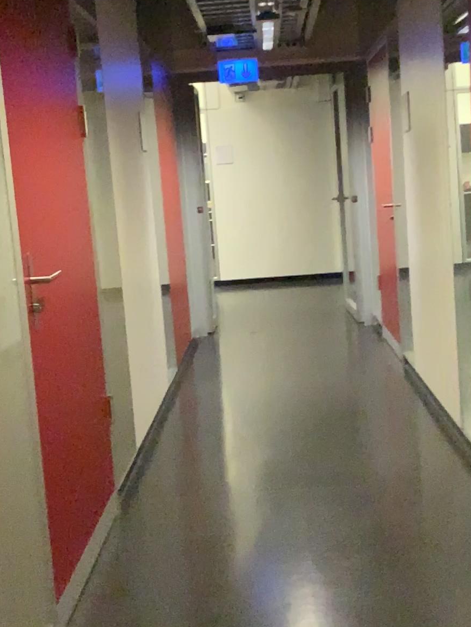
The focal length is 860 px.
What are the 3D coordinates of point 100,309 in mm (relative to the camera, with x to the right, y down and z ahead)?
(-541, -15, 3459)

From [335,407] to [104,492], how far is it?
1.70 m

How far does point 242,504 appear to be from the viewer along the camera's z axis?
346cm

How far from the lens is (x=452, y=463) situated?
372 centimetres

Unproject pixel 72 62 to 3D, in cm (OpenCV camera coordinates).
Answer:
(-61, -93, 316)

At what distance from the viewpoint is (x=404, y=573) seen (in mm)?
2773

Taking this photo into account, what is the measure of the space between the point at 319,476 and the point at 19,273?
184 centimetres

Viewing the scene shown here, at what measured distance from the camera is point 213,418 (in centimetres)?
464

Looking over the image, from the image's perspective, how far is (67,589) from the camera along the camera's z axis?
110 inches

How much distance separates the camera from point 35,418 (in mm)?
2425

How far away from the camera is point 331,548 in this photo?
3.00 m

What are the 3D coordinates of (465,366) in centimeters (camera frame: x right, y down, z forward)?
(105, 24, 390)

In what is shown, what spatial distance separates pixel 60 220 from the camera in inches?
109

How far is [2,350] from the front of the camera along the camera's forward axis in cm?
218
